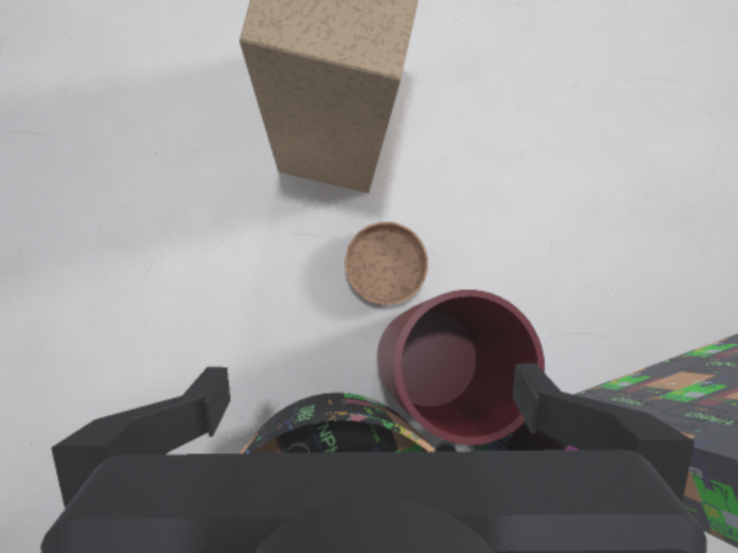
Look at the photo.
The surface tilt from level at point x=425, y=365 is 0°.
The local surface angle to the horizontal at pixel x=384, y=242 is 0°.
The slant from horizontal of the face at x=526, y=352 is 90°.
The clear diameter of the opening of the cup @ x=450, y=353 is 2.4 inches.
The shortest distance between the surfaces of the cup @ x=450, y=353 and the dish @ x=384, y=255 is 0.2 inches.
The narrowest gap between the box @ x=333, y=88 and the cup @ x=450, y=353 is 3.0 inches.
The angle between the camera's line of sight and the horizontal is 82°.
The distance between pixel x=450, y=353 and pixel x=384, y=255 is 2.9 inches.
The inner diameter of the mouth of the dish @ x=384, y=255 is 1.9 inches.
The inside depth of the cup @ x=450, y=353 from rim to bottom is 3.6 inches.
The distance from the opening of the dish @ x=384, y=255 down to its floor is 0.4 inches.
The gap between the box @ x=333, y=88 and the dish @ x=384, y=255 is 0.9 inches.
